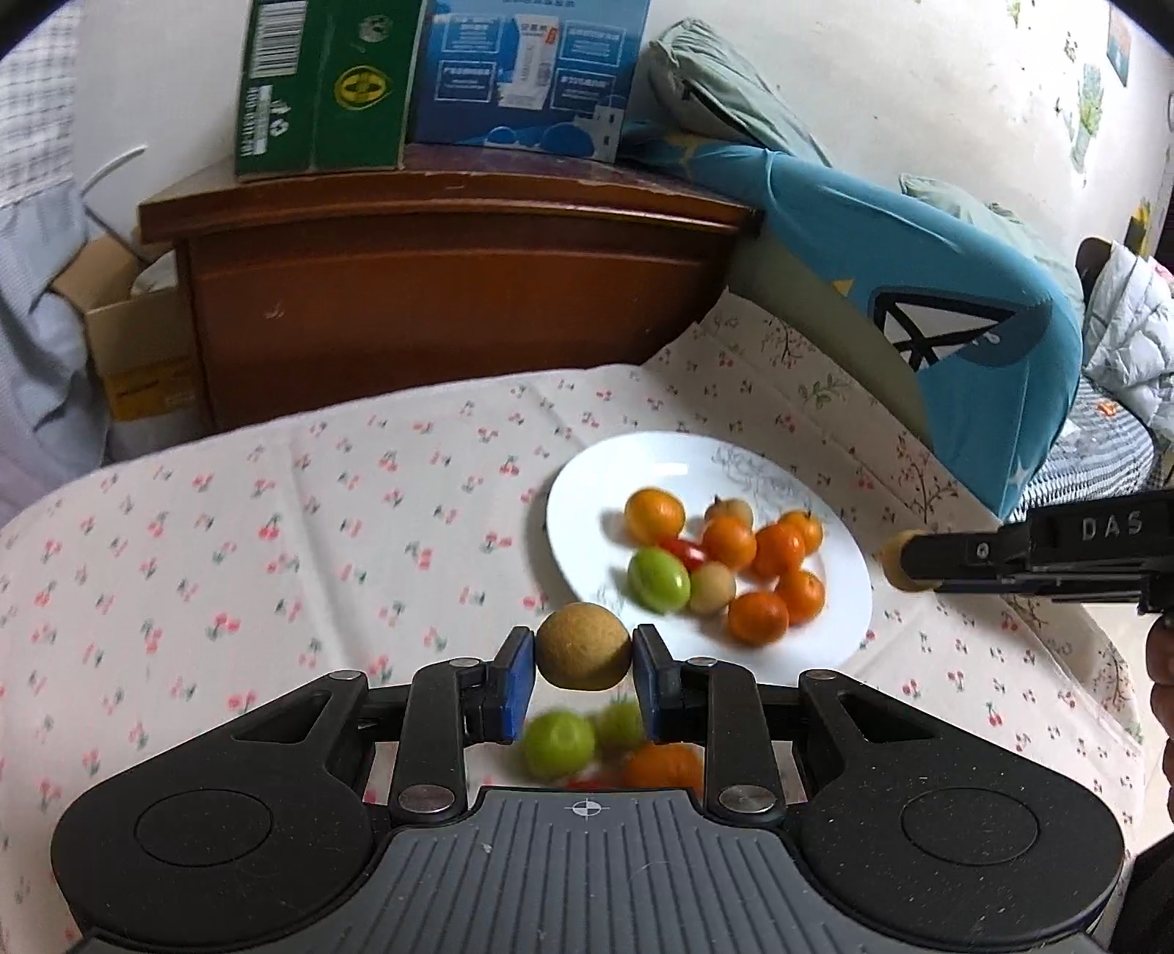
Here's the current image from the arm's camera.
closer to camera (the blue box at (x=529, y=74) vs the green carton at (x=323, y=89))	The green carton
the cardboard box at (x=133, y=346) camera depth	371 millimeters
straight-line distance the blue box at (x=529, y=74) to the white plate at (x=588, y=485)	473 millimeters
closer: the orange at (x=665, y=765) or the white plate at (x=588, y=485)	The orange
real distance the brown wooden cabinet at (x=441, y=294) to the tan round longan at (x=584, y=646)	325 millimeters
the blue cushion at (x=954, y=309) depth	285 millimeters
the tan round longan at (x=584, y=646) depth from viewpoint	139 millimeters
